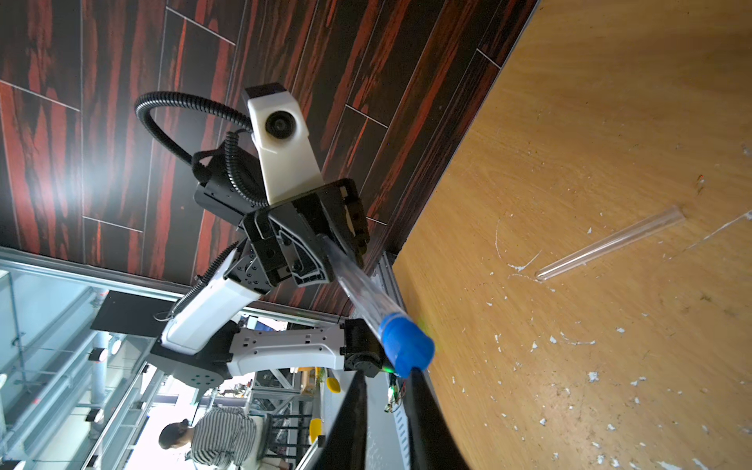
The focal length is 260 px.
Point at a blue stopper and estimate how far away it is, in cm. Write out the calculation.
Pixel: (408, 346)
Opposite edges: (393, 314), (421, 370)
Apparent size = √((421 − 393)² + (370 − 314)²) = 63 px
Physical size ≈ 2.6 cm
Depth = focal length × physical size ÷ apparent size = 260 × 2.6 ÷ 63 = 10.7 cm
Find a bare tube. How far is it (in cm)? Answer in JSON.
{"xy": [654, 224], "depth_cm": 26.4}
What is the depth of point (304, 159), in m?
0.20
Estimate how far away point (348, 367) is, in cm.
48.2
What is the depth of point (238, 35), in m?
0.51
